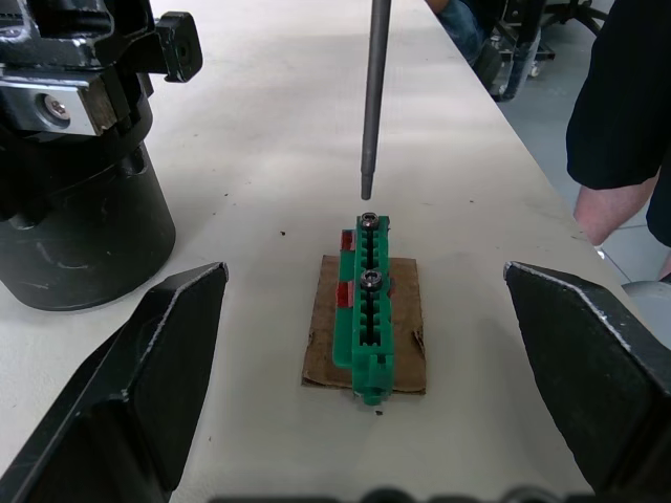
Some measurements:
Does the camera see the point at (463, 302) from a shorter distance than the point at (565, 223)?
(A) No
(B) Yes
(B)
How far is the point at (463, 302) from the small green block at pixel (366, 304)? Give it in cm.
3.2 cm
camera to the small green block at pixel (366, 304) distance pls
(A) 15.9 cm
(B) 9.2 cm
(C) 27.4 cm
(B)
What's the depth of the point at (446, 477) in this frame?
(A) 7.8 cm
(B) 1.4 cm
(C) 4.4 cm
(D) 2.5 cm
(A)
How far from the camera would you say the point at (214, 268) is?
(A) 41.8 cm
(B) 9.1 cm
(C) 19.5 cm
(B)
